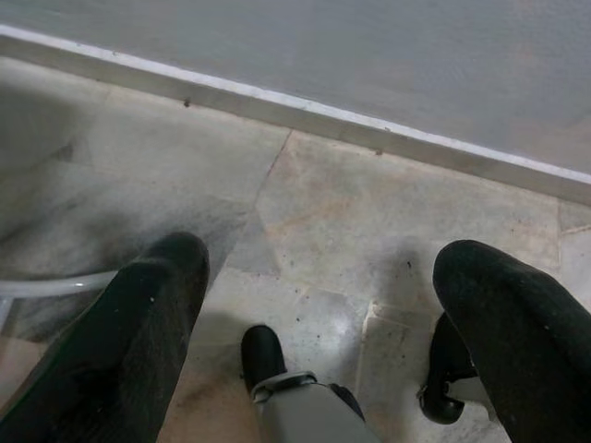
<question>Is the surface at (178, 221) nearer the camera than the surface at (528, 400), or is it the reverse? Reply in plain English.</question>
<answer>Pretty sure it's the surface at (528, 400).</answer>
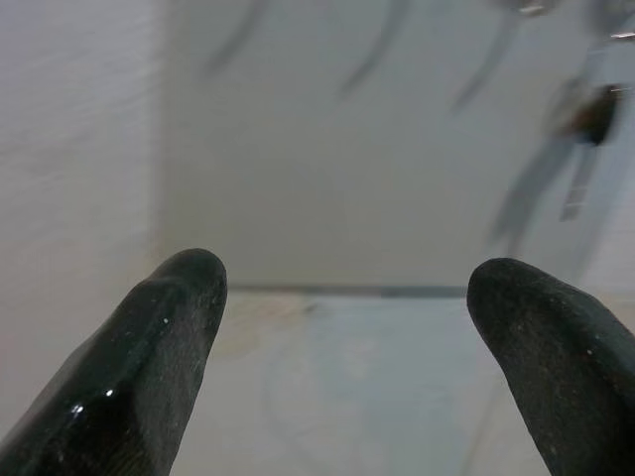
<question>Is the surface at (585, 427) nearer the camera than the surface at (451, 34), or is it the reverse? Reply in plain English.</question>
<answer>Pretty sure it's the surface at (585, 427).</answer>
